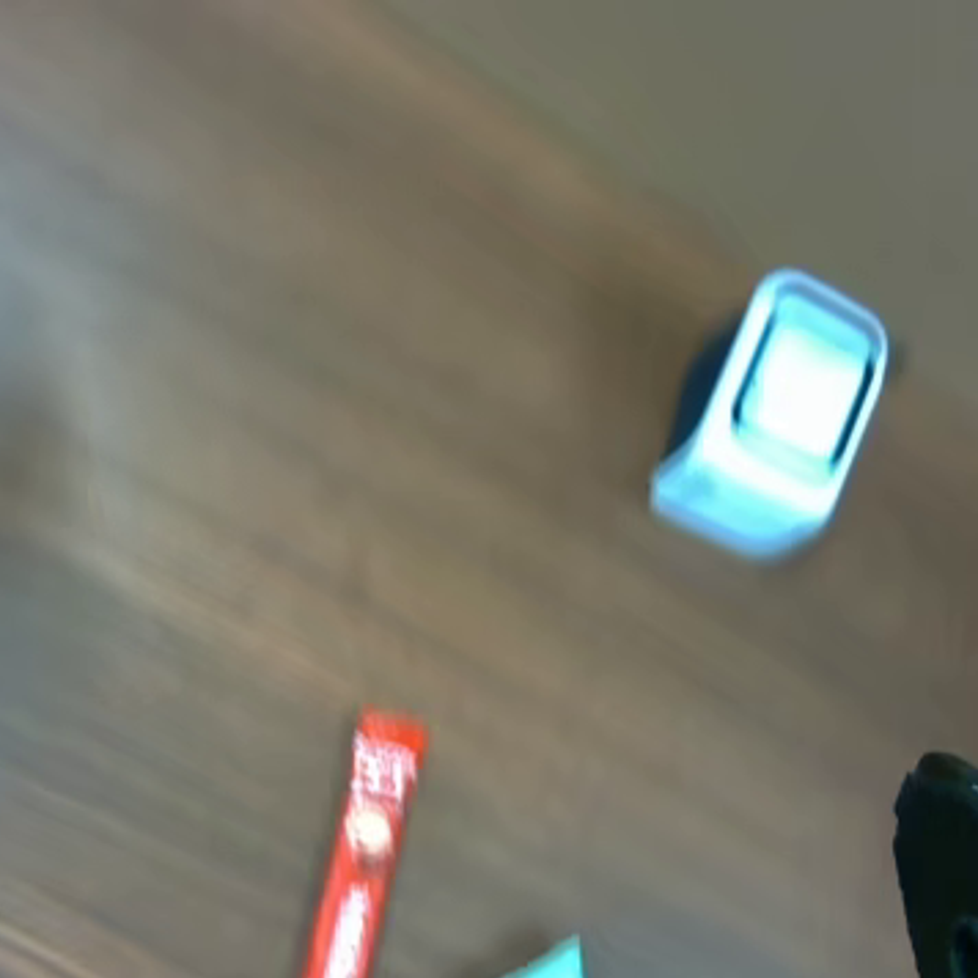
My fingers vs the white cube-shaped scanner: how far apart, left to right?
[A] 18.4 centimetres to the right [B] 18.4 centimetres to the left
A
